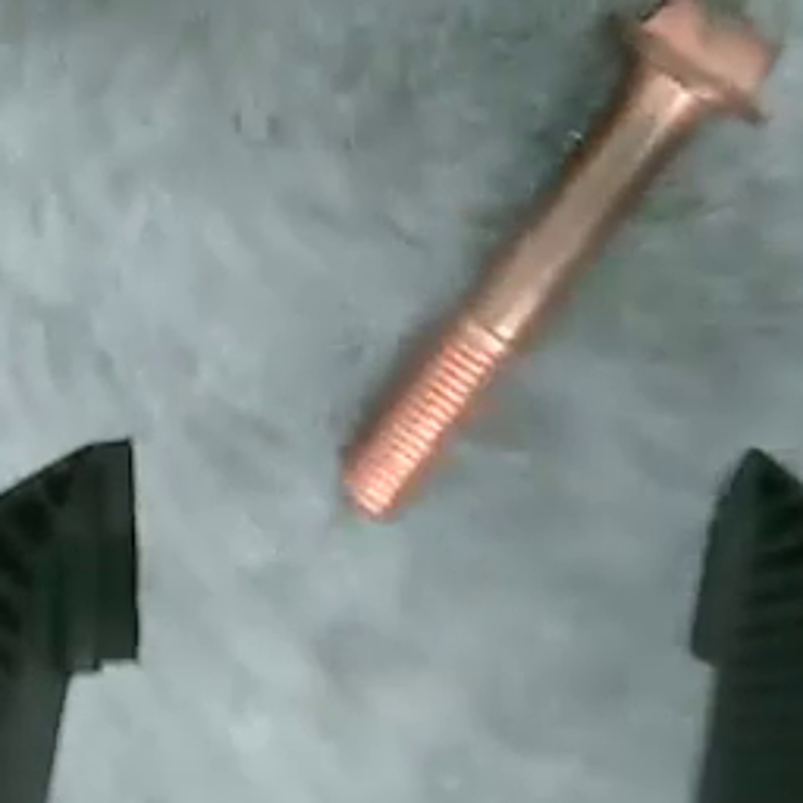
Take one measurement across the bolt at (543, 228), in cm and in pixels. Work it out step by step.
Actual size ~ 6.9 cm
Edges: (356, 432), (736, 19)
Size in pixels = sqrt((736 - 356)**2 + (432 - 19)**2) = 561 px
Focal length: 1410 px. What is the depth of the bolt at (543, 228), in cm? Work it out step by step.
Distance = focal length * actual size / size in pixels = 1410 * 6.9 / 561 = 17.3 cm
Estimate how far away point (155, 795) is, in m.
0.199
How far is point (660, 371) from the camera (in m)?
0.179
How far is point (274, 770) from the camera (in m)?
0.196
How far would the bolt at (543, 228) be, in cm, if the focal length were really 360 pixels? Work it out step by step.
Distance = focal length * actual size / size in pixels = 360 * 6.9 / 561 = 4.4 cm
